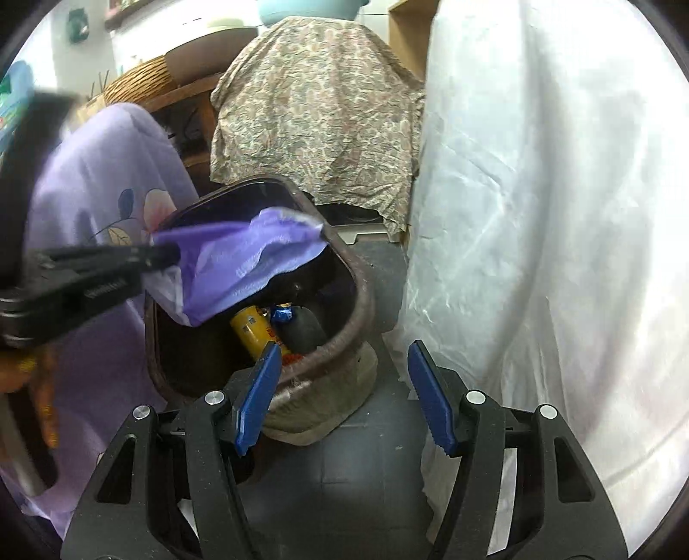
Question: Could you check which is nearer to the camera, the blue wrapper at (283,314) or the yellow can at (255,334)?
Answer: the yellow can

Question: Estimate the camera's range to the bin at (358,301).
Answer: 20.1 cm

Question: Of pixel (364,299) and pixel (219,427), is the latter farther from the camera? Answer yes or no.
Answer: no

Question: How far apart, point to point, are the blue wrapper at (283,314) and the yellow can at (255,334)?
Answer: 9.4 cm

